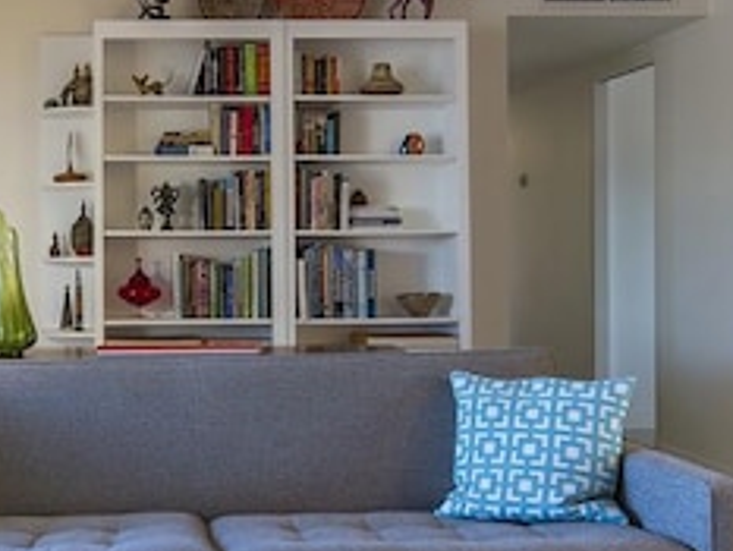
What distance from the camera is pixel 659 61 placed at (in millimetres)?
5599

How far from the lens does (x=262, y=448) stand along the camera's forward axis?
9.14 feet

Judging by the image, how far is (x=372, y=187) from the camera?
4947 millimetres

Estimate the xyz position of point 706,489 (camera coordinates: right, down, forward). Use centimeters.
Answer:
(67, 43, 235)

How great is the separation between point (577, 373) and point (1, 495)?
4636 millimetres

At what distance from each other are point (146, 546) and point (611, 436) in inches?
42.4

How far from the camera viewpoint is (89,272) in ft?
15.6

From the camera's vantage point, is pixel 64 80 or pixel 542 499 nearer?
pixel 542 499

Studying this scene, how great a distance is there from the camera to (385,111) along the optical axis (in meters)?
4.95

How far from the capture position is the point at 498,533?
2454 mm

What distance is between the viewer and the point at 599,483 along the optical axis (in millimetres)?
2586

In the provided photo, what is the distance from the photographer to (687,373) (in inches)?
212

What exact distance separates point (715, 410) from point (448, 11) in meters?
2.13

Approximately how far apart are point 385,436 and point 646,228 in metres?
3.98

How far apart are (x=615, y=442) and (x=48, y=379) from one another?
136 centimetres

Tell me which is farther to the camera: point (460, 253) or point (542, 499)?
point (460, 253)

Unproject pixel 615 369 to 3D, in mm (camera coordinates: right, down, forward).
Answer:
(1409, 546, 6729)

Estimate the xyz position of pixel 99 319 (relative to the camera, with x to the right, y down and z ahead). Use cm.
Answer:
(-112, 18, 456)

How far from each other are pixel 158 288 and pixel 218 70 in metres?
0.96

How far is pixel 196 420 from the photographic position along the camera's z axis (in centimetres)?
278
